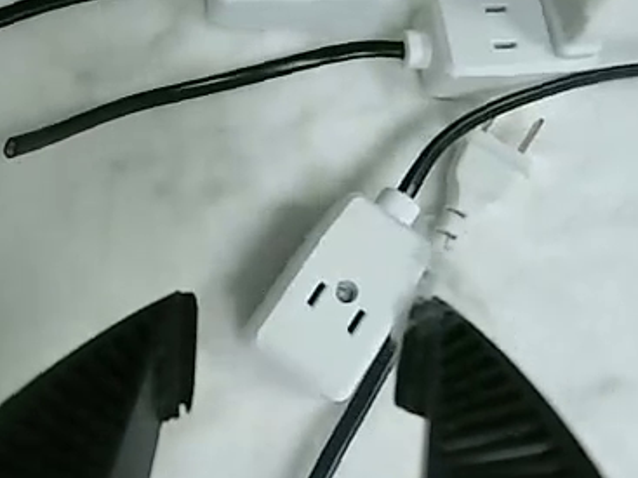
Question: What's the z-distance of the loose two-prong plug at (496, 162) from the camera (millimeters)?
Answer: The loose two-prong plug at (496, 162) lies at roughly 243 mm from the camera.

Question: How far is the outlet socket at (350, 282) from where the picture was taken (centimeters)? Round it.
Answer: Relative to the camera, the outlet socket at (350, 282) sits at a depth of 21 cm.

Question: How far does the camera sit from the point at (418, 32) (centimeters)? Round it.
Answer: In camera coordinates, the point at (418, 32) has a depth of 24 cm.

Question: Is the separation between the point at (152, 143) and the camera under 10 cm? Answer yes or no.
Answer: No

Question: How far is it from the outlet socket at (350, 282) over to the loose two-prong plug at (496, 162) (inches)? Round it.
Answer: The distance separating the outlet socket at (350, 282) and the loose two-prong plug at (496, 162) is roughly 3 in.

